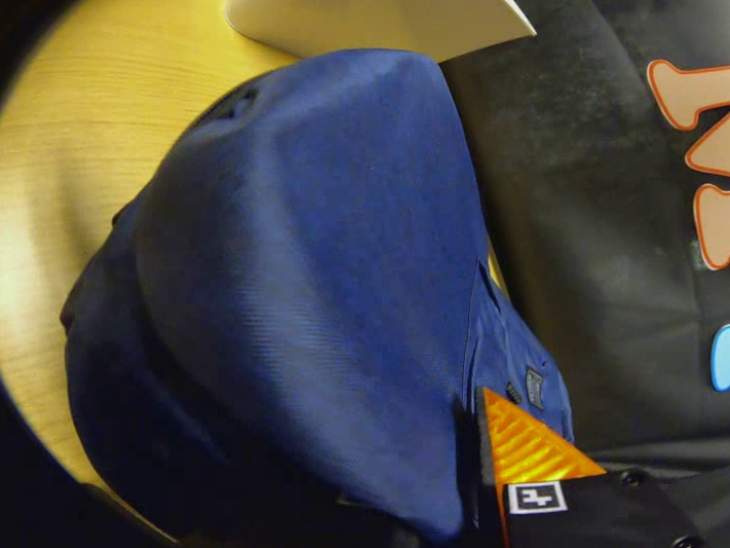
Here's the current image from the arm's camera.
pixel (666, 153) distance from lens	26 cm
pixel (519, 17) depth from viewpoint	16 cm
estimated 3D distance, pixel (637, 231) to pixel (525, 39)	37 cm
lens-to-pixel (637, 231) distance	32 cm
